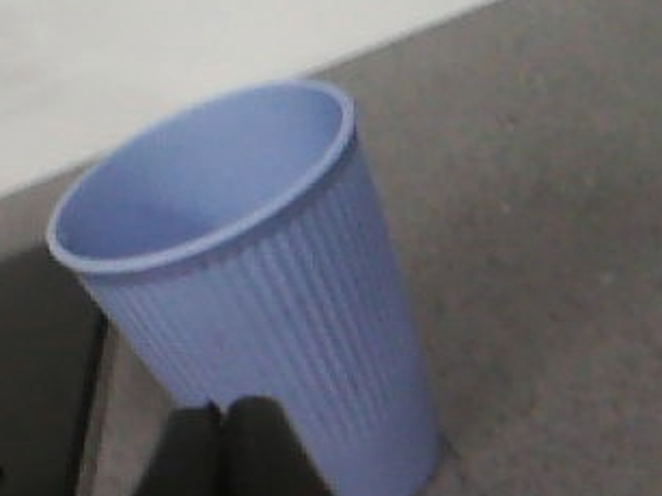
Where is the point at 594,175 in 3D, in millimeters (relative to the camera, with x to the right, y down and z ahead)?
(95, -27, 396)

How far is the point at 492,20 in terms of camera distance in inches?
21.43

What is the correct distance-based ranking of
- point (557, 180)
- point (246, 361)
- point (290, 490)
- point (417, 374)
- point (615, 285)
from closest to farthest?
point (290, 490) → point (246, 361) → point (417, 374) → point (615, 285) → point (557, 180)

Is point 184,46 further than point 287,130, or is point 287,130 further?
point 184,46

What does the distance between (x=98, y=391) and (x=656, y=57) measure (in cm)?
26.7

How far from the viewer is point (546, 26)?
1.693 ft

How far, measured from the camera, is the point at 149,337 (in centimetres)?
24.8

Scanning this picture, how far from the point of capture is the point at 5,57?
56.9 centimetres

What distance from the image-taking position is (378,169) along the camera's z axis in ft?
1.510

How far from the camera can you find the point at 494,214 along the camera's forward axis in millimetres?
398

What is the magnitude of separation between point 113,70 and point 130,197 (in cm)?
30.8

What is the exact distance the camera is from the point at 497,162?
1.412ft

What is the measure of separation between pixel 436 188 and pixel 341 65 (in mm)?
163

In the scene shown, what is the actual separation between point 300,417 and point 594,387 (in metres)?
0.091

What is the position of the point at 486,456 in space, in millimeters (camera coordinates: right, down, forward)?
(42, 56, 297)

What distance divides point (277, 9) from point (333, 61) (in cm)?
4.5

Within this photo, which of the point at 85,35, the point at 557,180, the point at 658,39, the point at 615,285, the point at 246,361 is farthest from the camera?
the point at 85,35

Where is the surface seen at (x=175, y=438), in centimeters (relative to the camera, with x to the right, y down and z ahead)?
(-1.5, 1.8, 10.1)

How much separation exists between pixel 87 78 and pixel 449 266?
28.8 cm

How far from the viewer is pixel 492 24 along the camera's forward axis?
1.778 ft

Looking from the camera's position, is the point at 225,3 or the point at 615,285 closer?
the point at 615,285

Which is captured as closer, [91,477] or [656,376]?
[656,376]

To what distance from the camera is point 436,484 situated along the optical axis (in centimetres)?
29.5
